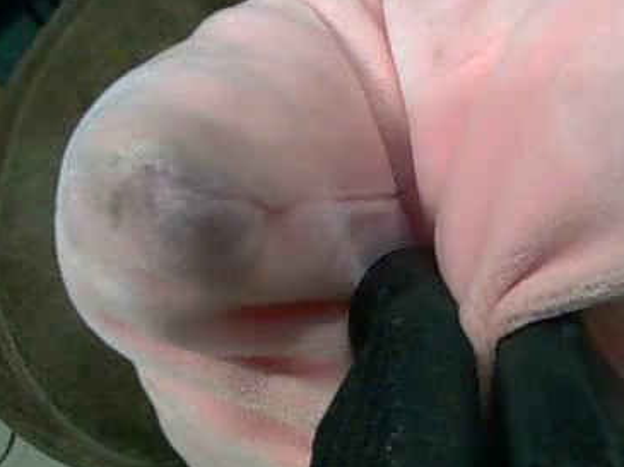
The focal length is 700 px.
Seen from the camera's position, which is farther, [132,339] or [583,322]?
[132,339]

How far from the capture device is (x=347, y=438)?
6.3 centimetres

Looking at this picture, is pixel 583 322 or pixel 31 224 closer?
pixel 583 322

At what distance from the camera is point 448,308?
0.074 metres

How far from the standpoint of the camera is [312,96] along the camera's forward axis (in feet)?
0.341

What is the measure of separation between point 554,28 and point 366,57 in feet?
0.112

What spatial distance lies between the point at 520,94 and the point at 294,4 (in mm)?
52

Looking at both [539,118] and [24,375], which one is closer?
[539,118]

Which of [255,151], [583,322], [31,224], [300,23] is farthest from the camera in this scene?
[31,224]

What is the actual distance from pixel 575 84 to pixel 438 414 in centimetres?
4.0

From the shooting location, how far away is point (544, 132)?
2.99 inches

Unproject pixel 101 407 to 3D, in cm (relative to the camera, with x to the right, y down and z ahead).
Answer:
(-15.9, 13.5, 55.5)

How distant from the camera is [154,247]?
0.257 feet

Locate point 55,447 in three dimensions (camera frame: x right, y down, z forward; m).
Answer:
(-0.198, 0.168, 0.569)

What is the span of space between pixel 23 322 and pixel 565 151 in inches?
20.47

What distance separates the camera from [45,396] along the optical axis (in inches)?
21.29

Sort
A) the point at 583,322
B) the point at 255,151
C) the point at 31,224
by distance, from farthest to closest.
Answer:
the point at 31,224
the point at 255,151
the point at 583,322

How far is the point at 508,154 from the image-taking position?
80mm

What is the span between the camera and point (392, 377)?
66 millimetres

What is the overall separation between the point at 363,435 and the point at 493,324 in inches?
0.72

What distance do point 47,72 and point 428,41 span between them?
0.509 metres

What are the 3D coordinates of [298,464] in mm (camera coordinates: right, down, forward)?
(-2, 35, 106)

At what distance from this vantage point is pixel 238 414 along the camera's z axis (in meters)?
0.103
